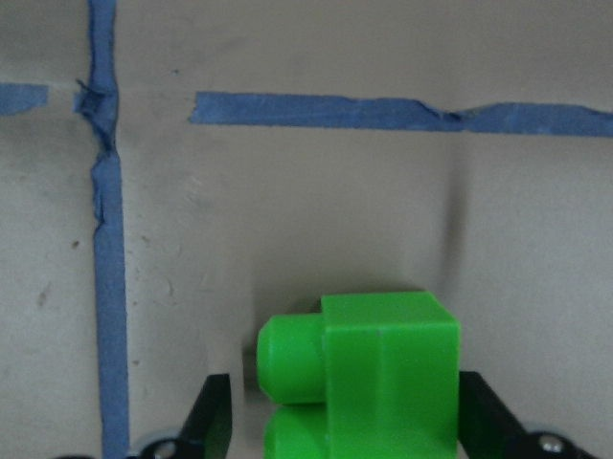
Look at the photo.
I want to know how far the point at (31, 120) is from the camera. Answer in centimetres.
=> 14.2
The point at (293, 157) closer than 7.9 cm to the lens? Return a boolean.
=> False
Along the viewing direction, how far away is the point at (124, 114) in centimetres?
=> 14.2
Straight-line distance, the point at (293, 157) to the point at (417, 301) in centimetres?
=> 6.1
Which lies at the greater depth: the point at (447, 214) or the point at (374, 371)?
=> point at (447, 214)
